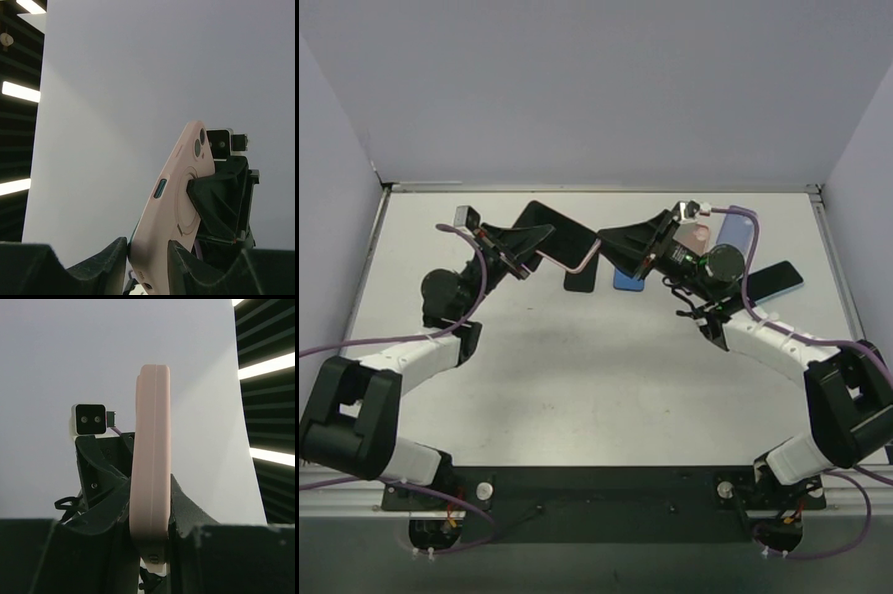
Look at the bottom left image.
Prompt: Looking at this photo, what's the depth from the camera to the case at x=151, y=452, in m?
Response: 0.091m or so.

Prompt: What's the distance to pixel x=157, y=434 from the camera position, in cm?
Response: The camera is 9.5cm from pixel x=157, y=434.

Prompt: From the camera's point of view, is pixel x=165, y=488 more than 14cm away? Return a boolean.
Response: False

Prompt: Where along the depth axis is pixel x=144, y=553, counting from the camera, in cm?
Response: 9.6cm.

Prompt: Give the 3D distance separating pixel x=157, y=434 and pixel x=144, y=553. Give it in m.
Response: The distance is about 0.046m.

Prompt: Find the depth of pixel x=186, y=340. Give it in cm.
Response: That's 86.9cm.

